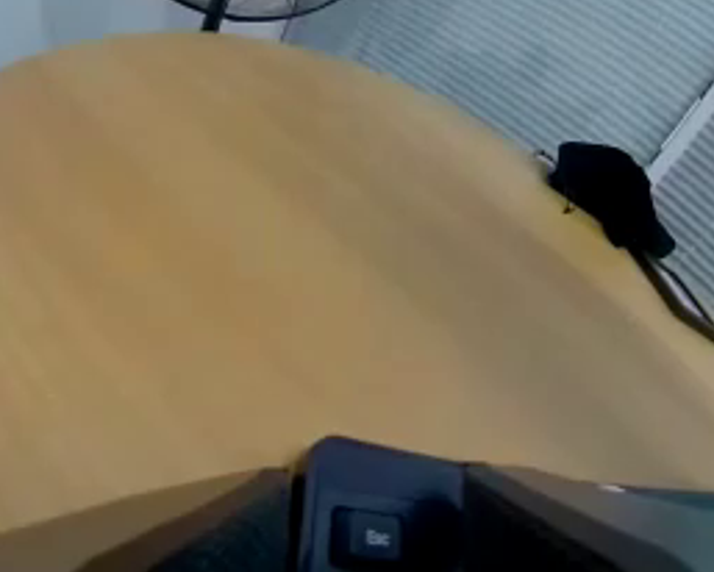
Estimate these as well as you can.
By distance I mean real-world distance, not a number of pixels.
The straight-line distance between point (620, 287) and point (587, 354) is 20 cm.
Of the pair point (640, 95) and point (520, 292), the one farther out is point (640, 95).
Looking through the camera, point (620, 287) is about 40 cm away.
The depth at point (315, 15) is 107 cm.
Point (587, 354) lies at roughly 25 cm from the camera.
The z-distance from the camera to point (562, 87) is 78 cm.
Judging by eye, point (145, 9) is 97 cm from the camera.
